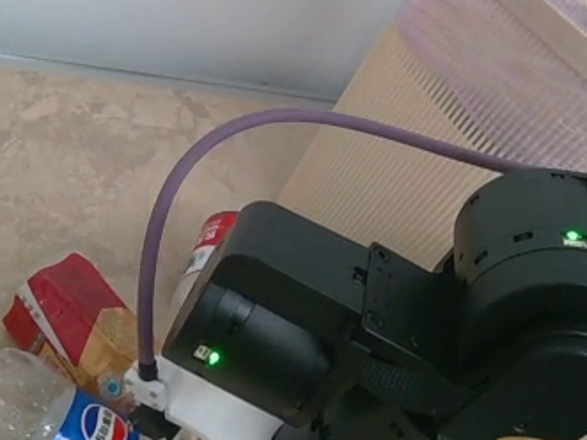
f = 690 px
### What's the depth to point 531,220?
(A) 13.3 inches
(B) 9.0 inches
(B) 9.0 inches

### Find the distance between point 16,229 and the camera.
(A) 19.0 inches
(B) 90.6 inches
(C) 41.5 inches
(A) 19.0 inches

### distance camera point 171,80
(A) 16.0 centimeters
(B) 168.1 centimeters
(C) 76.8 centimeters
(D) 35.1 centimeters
(C) 76.8 centimeters

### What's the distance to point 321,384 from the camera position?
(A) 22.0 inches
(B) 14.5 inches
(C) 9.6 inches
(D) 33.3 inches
(C) 9.6 inches

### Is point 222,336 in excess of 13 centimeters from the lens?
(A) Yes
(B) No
(A) Yes

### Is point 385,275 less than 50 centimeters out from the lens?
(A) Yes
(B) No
(A) Yes

